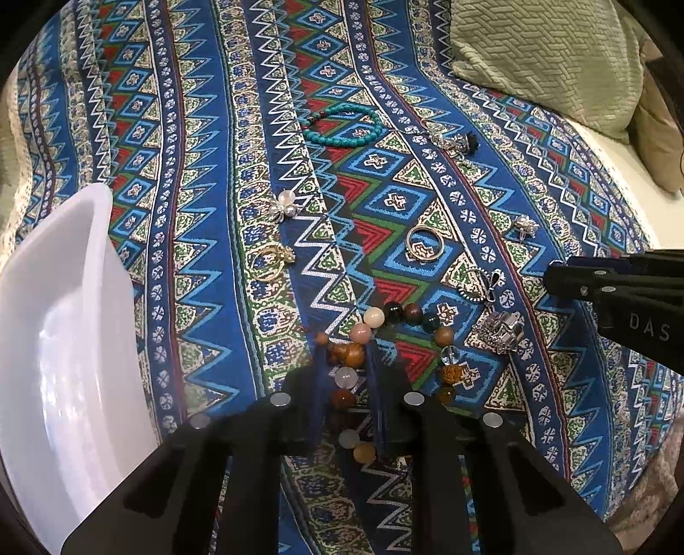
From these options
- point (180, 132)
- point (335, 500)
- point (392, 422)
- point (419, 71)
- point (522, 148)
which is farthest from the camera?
point (419, 71)

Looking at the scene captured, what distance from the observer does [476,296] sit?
13.4 cm

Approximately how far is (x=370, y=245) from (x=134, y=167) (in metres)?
0.248

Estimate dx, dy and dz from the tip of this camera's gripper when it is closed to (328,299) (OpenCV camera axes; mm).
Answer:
(-7, -27, 9)

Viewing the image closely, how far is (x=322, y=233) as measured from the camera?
15.2 centimetres

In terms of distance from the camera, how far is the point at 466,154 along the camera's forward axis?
0.170 meters

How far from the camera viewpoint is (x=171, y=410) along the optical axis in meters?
0.120

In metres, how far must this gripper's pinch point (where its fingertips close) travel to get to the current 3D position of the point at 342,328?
0.013

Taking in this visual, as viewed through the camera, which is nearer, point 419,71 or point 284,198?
point 284,198

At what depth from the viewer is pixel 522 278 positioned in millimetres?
135

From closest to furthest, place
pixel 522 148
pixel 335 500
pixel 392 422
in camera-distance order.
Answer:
pixel 392 422
pixel 335 500
pixel 522 148

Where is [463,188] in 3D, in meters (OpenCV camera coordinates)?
(0.084, -0.066, 0.159)

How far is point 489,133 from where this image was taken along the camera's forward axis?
180 millimetres

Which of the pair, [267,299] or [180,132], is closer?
[267,299]

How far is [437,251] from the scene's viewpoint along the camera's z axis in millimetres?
145

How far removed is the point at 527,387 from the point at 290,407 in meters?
0.127

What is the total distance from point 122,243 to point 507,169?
1.063 ft

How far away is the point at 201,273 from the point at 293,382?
10.3cm

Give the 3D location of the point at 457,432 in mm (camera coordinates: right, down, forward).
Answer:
(35, 44, 63)

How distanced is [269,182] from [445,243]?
12.3 cm

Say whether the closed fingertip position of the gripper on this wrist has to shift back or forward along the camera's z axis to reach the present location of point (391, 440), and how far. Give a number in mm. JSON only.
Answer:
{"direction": "back", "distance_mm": 67}

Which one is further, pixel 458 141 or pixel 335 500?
pixel 458 141

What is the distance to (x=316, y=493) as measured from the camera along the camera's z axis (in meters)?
0.102

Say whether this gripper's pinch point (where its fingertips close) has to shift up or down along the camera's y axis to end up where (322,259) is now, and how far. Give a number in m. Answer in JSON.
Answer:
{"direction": "up", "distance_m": 0.049}

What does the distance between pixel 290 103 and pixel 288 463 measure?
279 mm

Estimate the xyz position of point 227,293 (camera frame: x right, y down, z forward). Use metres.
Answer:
(-0.067, 0.005, 0.144)

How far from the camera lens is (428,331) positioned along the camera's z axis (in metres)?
0.129
